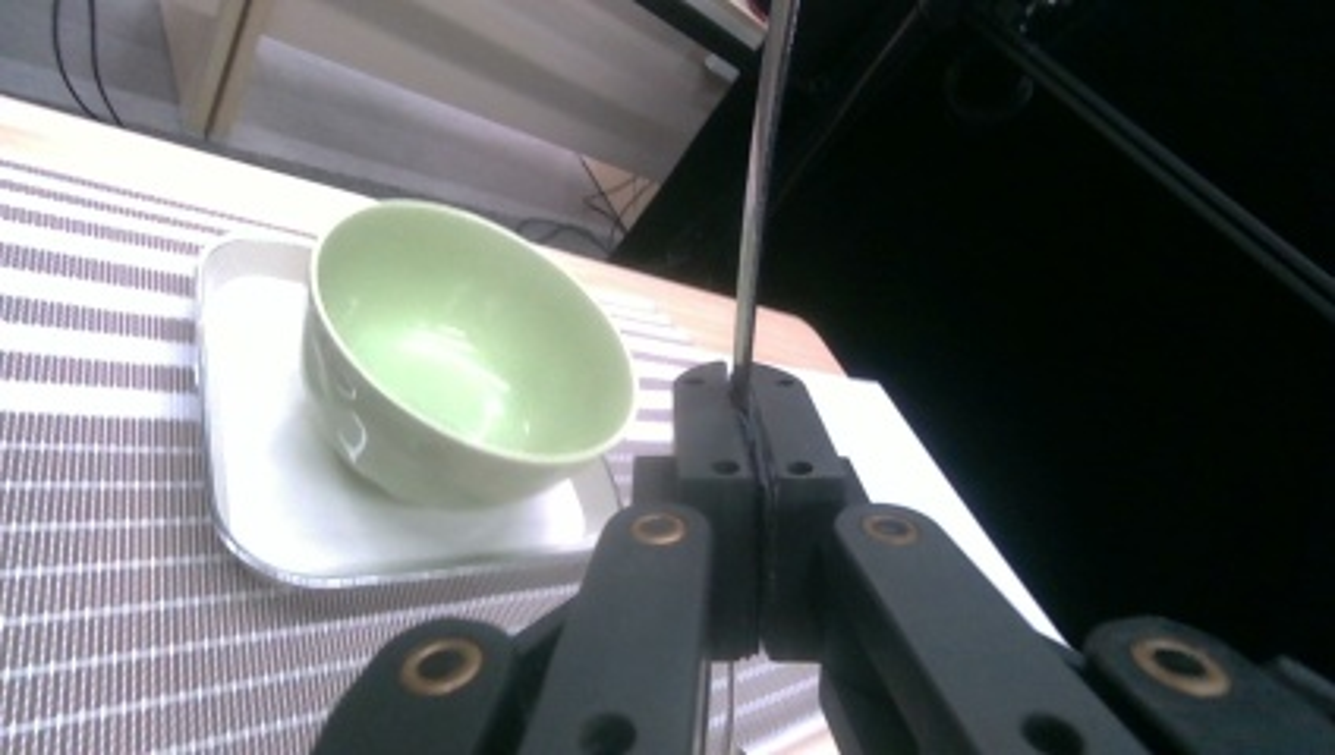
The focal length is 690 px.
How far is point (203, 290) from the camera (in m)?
0.24
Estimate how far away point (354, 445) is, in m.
0.21
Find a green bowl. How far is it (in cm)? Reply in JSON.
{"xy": [464, 363], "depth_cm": 29.5}
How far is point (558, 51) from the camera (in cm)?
147.3
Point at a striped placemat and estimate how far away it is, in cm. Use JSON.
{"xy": [168, 655], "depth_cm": 17.6}
